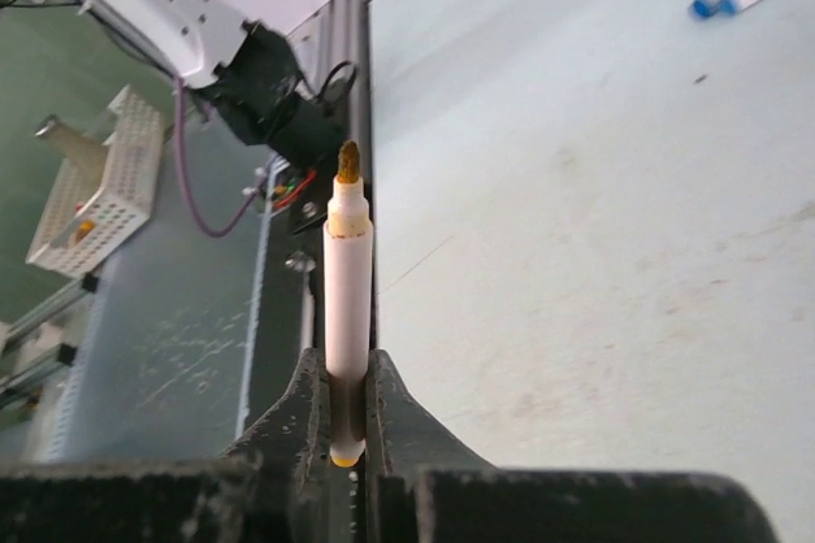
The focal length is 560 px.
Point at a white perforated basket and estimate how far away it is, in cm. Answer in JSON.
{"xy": [116, 200], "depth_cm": 80.2}
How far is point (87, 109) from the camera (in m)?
1.47
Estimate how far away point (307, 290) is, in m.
0.50
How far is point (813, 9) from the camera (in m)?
0.32
